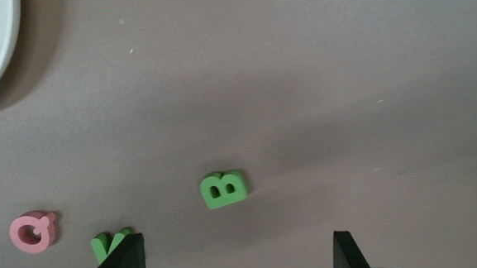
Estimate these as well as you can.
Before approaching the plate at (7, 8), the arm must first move 15.5 cm to the left and 12.8 cm up.
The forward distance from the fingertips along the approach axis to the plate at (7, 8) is 6.1 cm.
